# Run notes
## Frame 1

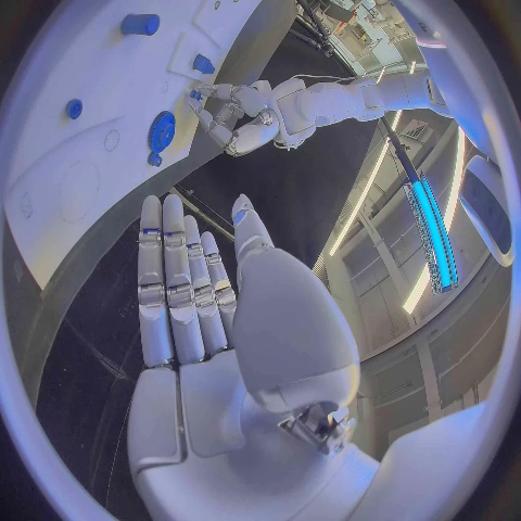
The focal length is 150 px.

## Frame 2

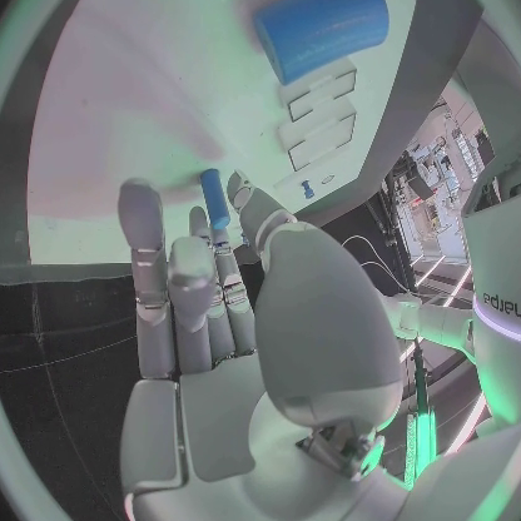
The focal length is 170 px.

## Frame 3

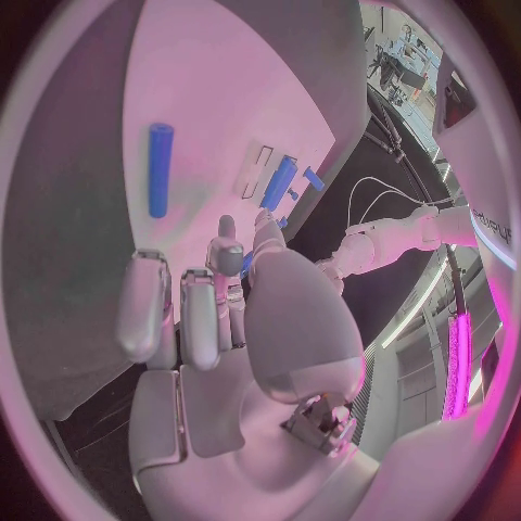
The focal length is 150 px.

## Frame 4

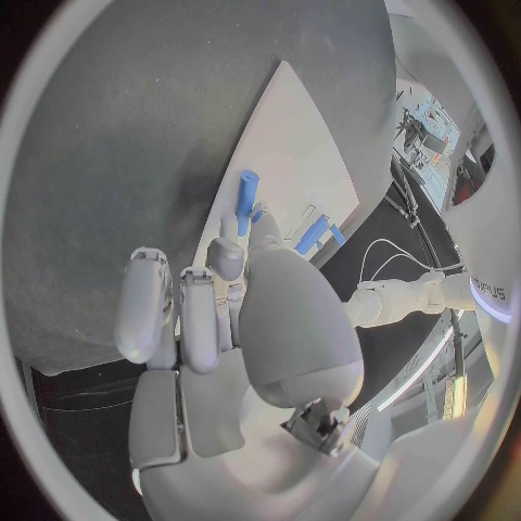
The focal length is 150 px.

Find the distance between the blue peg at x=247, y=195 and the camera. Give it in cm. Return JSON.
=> {"estimate_cm": 11.1}
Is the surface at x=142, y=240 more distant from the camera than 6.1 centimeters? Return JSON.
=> {"estimate": true}
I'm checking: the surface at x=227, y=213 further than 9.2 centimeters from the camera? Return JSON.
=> {"estimate": true}
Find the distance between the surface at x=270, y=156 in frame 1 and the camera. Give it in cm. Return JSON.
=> {"estimate_cm": 87.6}
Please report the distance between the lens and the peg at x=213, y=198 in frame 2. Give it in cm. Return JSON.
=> {"estimate_cm": 12.6}
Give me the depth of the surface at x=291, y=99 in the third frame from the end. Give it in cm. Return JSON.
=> {"estimate_cm": 9.7}
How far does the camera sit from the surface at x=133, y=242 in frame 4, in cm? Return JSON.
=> {"estimate_cm": 9.6}
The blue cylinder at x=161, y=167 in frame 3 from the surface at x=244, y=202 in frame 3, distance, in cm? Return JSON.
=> {"estimate_cm": 13.2}
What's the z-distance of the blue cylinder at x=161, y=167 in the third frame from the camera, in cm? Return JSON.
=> {"estimate_cm": 6.9}
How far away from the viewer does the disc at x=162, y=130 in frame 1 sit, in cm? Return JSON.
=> {"estimate_cm": 17.6}
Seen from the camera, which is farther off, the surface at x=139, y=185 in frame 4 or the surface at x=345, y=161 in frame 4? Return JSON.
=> {"estimate": "surface at x=345, y=161 in frame 4"}
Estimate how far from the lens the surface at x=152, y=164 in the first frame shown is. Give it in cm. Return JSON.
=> {"estimate_cm": 20.4}
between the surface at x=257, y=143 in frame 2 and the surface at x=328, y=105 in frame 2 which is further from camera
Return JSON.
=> {"estimate": "surface at x=257, y=143 in frame 2"}
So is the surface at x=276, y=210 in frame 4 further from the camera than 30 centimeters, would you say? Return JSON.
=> {"estimate": false}
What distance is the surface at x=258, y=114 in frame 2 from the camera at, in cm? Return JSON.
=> {"estimate_cm": 10.8}
